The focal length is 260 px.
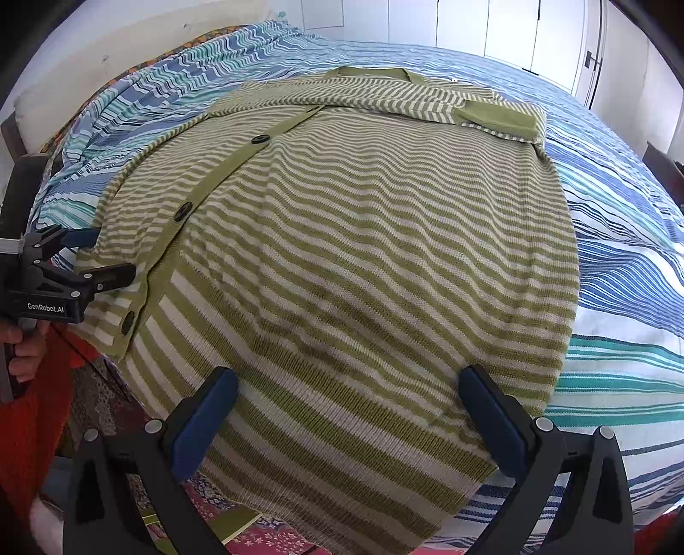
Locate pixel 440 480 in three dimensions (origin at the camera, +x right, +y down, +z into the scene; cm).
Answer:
(3.4, 6.6, 7.0)

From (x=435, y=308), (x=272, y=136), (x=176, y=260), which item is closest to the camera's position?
(x=435, y=308)

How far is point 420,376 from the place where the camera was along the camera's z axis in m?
0.089

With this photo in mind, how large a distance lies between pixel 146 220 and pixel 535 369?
22.4cm

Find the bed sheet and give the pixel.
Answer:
[619,265]

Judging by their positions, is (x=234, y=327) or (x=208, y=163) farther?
(x=208, y=163)

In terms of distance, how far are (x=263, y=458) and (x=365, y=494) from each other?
0.129 feet

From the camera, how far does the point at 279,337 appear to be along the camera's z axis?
0.320ft

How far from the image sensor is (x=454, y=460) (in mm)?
73

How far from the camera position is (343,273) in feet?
0.331

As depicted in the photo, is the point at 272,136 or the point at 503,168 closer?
the point at 503,168

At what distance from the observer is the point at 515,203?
0.124 meters

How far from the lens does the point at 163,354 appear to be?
96mm

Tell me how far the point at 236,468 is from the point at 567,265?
176mm

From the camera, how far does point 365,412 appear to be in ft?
0.277

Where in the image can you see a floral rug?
[265,533]

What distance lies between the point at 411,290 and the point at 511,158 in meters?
0.155

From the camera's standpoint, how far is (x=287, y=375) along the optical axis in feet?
0.304

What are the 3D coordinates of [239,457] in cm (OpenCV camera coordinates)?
(-4.0, 6.4, 8.0)
